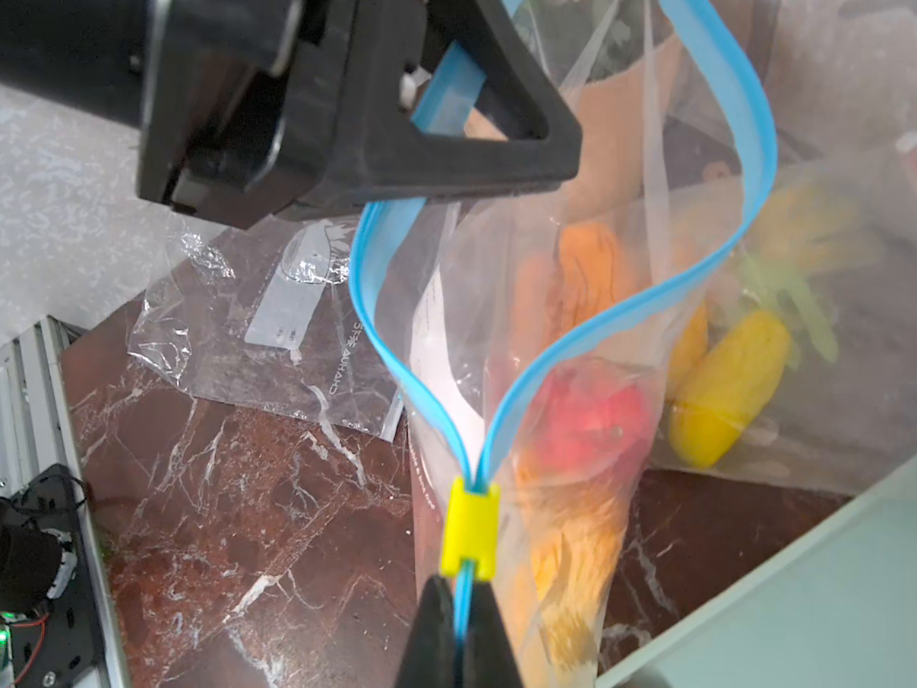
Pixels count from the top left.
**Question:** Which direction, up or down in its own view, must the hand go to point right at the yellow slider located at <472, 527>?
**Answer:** Camera frame says up.

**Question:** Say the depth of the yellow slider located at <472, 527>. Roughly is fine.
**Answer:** 9 cm from the camera.

